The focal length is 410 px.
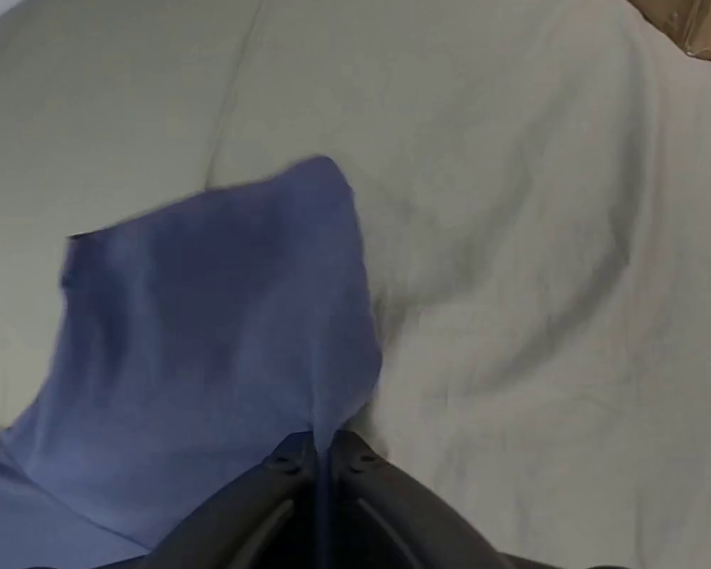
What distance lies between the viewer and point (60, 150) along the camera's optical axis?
0.803ft

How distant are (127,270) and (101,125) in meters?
0.144

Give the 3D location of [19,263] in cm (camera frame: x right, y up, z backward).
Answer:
(-22.5, 1.3, -20.9)

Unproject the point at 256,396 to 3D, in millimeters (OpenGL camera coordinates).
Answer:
(-41, -48, -164)

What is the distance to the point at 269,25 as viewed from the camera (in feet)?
0.893

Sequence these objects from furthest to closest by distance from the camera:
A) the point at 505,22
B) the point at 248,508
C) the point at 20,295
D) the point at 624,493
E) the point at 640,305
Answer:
the point at 505,22, the point at 20,295, the point at 640,305, the point at 624,493, the point at 248,508

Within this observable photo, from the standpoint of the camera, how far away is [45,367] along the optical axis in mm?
180

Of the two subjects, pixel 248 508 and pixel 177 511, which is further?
pixel 177 511

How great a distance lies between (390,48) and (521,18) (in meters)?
0.119

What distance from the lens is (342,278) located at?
0.184m

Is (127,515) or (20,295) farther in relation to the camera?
(20,295)

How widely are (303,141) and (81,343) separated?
16.6 centimetres

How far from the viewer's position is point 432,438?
0.516ft

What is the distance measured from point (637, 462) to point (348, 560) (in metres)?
0.144

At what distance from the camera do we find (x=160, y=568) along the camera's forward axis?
49 mm

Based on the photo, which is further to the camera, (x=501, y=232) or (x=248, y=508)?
(x=501, y=232)

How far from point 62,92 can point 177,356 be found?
30.2cm

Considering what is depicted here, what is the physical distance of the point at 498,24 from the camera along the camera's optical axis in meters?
0.254

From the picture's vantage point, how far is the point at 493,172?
20.2cm

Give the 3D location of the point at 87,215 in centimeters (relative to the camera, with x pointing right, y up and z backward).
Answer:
(-16.8, 4.3, -21.5)

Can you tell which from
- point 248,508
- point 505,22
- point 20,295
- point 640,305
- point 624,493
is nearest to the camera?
point 248,508

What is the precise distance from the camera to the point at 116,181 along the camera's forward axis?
223mm

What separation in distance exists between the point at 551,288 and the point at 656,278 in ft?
0.209
